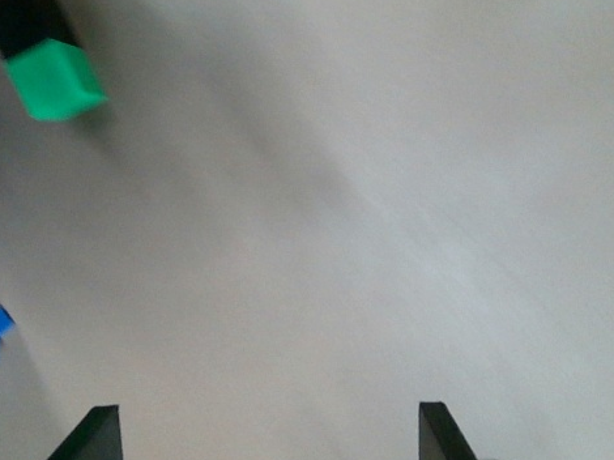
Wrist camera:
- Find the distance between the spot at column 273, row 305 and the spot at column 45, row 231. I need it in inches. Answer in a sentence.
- The segment joining the spot at column 273, row 305 and the spot at column 45, row 231 has a length of 6.5 inches.
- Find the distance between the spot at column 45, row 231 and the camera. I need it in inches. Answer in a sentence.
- The camera sees the spot at column 45, row 231 at a depth of 13.6 inches.
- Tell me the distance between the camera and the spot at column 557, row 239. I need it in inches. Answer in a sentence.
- From the viewpoint of this photo, the spot at column 557, row 239 is 13.1 inches away.
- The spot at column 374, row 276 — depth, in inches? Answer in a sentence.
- The depth of the spot at column 374, row 276 is 13.5 inches.
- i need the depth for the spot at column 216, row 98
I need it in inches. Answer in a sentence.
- The scene depth at the spot at column 216, row 98 is 12.7 inches.
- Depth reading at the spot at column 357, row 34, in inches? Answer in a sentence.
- Along the camera's viewing axis, the spot at column 357, row 34 is 12.3 inches out.
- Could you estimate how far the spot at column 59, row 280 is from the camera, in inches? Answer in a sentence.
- The camera's distance to the spot at column 59, row 280 comes out to 13.8 inches.
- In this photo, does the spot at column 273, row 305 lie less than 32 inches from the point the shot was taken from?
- Yes
